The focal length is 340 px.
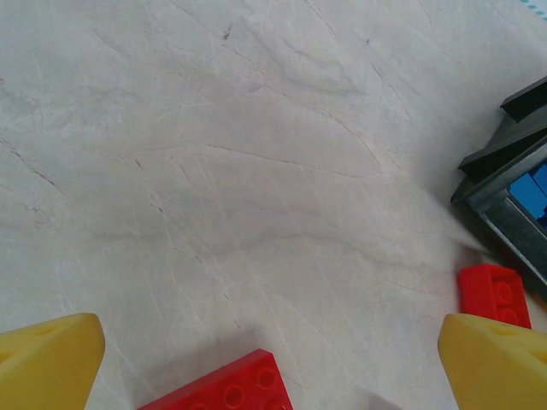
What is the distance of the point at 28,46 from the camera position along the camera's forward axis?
175mm

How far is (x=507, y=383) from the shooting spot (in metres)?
0.068

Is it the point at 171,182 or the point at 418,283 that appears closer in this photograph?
the point at 171,182

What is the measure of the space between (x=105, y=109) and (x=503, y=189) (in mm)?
233

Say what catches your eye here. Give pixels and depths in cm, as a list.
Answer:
- red brick [226, 389]: 14.2 cm
- black bin [513, 171]: 19.4 cm

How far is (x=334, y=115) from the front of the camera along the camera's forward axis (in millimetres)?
231

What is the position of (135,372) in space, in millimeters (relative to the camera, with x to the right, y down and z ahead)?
(-61, 76, 152)

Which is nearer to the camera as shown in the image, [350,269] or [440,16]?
[350,269]

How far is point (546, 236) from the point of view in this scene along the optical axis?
7.90 inches

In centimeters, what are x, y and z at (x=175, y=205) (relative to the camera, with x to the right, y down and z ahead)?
(-4.9, 0.0, 17.8)

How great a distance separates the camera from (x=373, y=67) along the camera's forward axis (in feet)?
0.842

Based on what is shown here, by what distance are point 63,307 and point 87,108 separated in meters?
0.102

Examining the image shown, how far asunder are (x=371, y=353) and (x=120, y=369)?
0.134 meters

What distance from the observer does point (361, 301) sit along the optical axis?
7.84 inches

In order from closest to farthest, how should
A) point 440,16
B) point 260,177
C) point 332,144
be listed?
point 260,177
point 332,144
point 440,16

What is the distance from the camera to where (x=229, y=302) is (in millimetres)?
174

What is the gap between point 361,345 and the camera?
19.2 centimetres

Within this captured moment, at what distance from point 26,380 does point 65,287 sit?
0.097 metres
